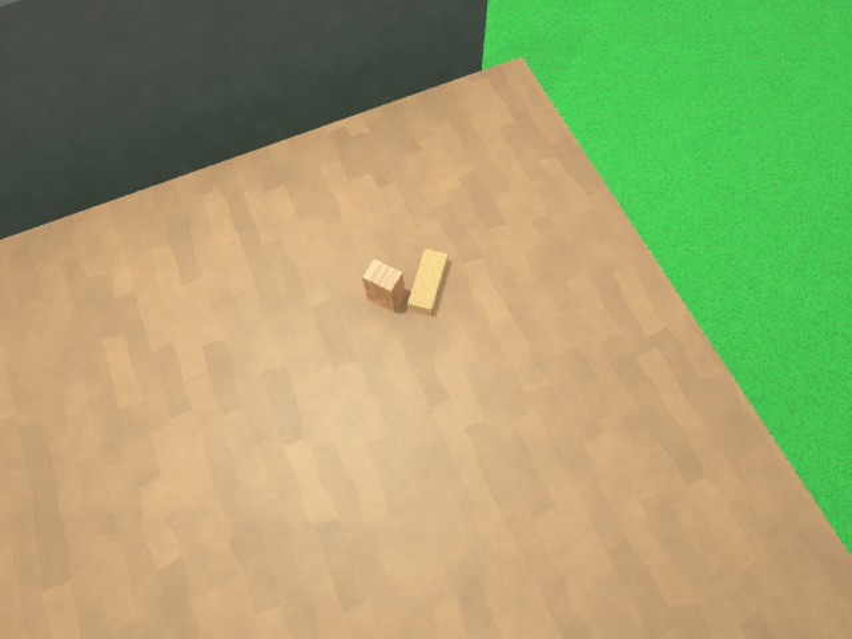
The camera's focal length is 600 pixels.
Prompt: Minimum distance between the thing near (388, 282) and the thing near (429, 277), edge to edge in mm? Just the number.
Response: 11

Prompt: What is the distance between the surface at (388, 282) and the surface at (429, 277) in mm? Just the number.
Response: 84

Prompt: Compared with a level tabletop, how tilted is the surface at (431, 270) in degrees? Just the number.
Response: 0

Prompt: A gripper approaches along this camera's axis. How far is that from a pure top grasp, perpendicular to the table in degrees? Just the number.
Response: 22

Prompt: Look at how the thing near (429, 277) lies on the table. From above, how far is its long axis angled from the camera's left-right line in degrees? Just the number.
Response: 74

